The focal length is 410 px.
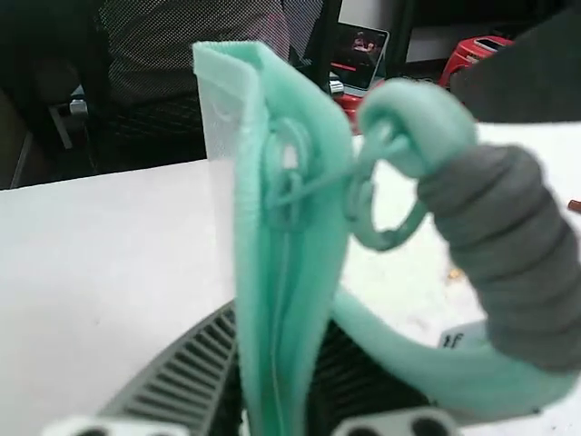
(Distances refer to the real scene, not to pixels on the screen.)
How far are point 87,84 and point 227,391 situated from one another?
806mm

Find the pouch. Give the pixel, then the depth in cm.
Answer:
(272, 254), 9.7 cm

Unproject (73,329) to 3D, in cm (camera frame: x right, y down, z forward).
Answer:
(-16.2, 8.2, 30.5)

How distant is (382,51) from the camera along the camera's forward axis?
4.300 ft

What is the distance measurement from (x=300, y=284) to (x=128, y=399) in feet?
0.14

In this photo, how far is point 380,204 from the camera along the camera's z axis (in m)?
0.41

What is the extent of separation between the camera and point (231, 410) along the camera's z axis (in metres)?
0.09

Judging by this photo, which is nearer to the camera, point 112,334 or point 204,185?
point 112,334

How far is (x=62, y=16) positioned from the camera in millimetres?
679

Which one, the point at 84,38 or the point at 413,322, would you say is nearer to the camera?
the point at 413,322

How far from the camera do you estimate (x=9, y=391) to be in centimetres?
27.0

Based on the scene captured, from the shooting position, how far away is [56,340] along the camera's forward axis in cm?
29.8

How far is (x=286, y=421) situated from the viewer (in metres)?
0.10

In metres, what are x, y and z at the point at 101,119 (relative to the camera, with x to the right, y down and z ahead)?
(-0.369, -0.193, 0.798)

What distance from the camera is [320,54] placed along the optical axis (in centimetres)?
81.5

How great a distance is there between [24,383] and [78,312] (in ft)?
0.19

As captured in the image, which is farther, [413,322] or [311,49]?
[311,49]

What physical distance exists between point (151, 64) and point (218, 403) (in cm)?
83.0
